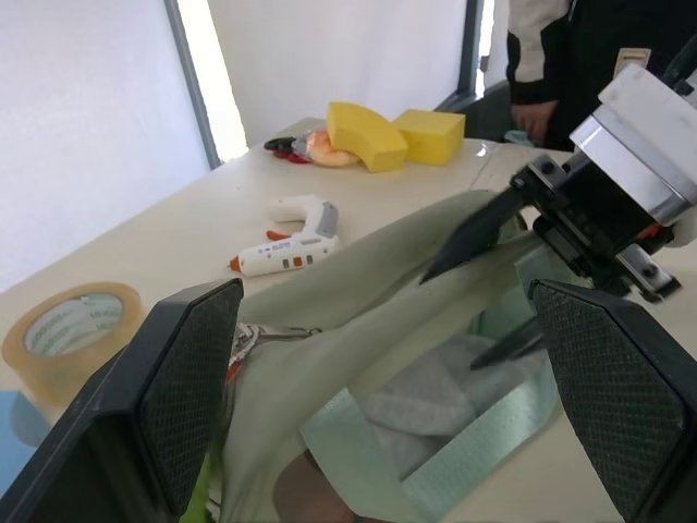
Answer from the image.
In camera coordinates, the point at 304,426 has a depth of 0.186 m.
Of the point at 90,300 and the point at 94,72, the one in front from the camera's view is the point at 90,300.
The point at 135,24 appears at a camera distance of 0.763 m.
The estimated distance from the point at 589,348 to the point at 175,368 is 0.073 m.
From the point at 90,300 to the point at 672,508 it is 0.407 m.
